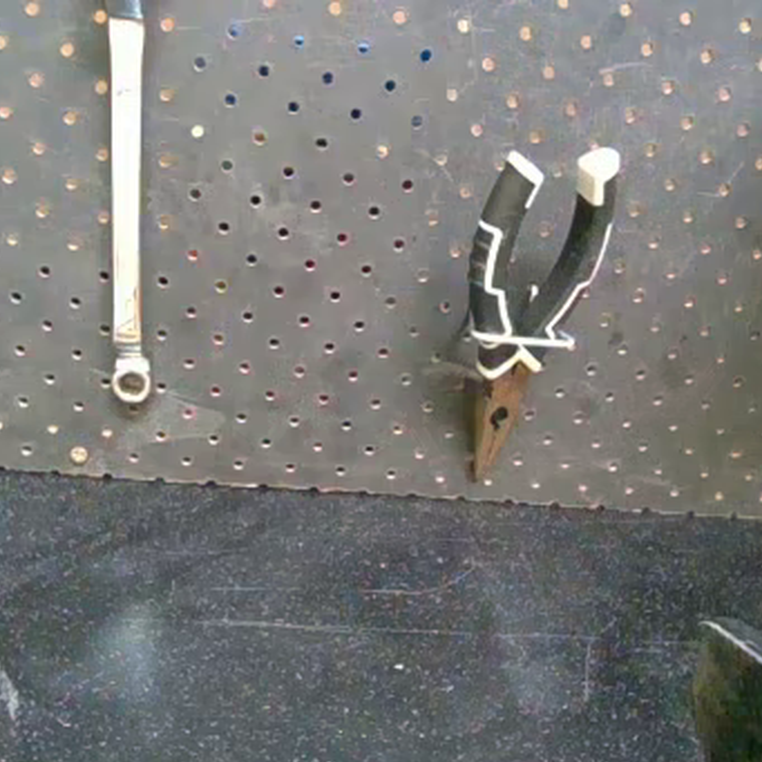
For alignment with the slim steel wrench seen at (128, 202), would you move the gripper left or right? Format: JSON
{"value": "left"}
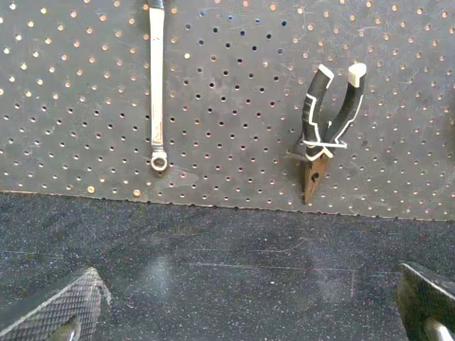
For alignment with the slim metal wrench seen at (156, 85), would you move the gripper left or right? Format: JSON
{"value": "left"}
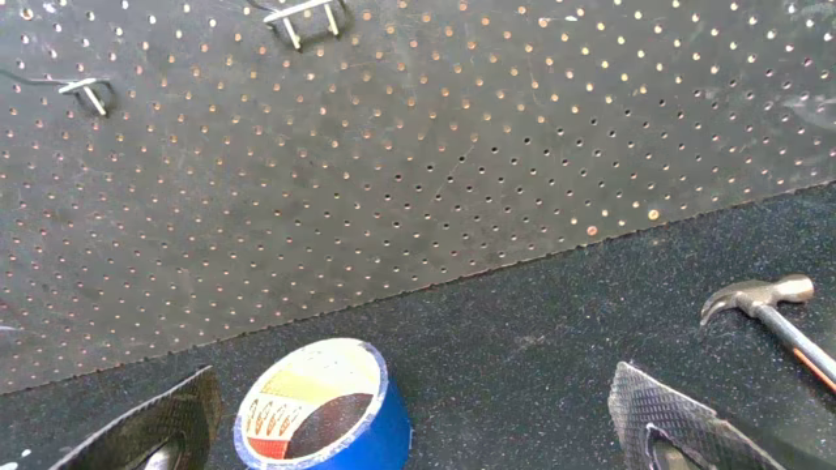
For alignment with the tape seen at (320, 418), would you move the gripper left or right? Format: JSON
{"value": "left"}
